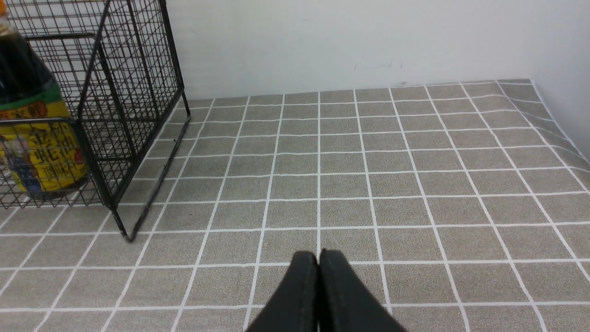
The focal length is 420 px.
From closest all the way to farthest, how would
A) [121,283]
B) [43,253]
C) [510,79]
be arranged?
[121,283] < [43,253] < [510,79]

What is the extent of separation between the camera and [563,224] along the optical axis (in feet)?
1.09

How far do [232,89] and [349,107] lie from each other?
16.4 cm

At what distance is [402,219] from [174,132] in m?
0.30

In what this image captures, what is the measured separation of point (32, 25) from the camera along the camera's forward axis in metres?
0.50

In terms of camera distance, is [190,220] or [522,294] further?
[190,220]

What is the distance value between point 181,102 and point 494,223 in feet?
1.36

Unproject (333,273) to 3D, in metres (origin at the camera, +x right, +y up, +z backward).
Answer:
(0.007, -0.024, -0.098)

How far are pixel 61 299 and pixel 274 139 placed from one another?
0.26 meters

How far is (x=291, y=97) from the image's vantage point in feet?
1.84

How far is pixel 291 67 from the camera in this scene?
550 mm

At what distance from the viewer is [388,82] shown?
56.3 centimetres

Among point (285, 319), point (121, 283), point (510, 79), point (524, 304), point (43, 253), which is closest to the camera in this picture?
point (285, 319)

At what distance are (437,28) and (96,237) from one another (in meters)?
0.45

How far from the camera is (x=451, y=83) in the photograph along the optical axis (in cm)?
55.8

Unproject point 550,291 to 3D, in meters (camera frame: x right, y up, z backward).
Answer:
(0.166, -0.079, -0.282)

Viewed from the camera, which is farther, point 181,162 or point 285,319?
point 181,162

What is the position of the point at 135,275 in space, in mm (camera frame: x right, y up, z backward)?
(-129, -78, -322)

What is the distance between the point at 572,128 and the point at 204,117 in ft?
1.56

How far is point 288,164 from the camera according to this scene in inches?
16.98

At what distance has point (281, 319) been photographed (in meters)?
0.08

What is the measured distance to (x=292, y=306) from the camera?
0.278ft

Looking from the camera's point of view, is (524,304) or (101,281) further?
(101,281)
